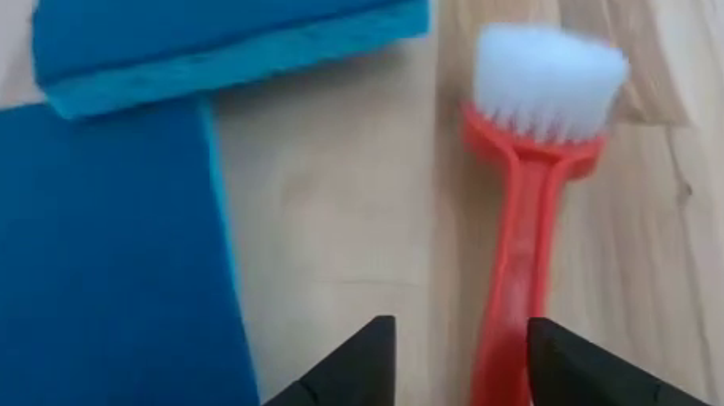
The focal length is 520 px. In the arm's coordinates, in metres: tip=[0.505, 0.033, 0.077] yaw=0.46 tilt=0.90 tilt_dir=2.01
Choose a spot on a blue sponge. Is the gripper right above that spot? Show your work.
Blue sponge: at (100, 357)
Where the gripper would land: (448, 378)
Offset right in the image ≈ -0.081 m
Offset up in the image ≈ -0.001 m
Image right, in the arm's axes = (cos(yaw), sin(yaw)) = (cos(0.46), sin(0.46)) = (0.896, 0.444)
Image up, in the arm's axes = (-sin(yaw), cos(yaw)) = (-0.444, 0.896)
Move = offset right * image right + offset up * image up = -0.081 * (0.896, 0.444) + (-0.001) * (-0.444, 0.896) = (-0.072, -0.037) m
Target = tip + move = (0.505, 0.033) + (-0.072, -0.037) = (0.433, -0.004) m
Distance to move = sqrt((-0.072)^2 + (-0.037)^2) = 0.081 m
Lined up (within 0.02 m)? 0.081 >= 0.02, so no
